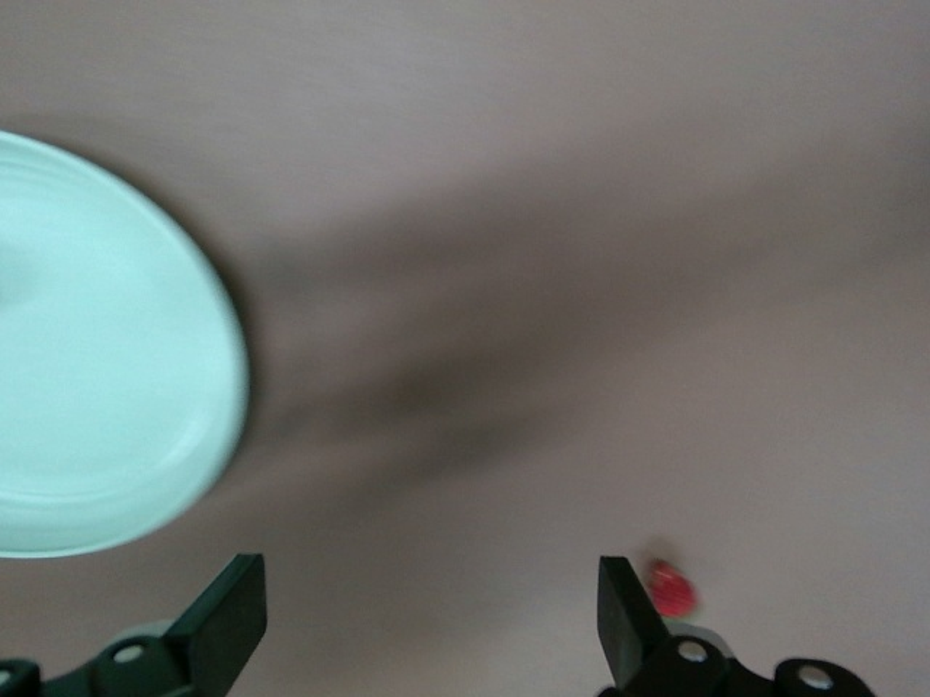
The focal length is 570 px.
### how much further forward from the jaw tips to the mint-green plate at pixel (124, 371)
11.0 cm

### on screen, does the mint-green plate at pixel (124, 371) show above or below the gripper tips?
above

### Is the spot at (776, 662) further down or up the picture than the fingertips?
down

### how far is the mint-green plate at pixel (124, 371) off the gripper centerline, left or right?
left 15.7 cm

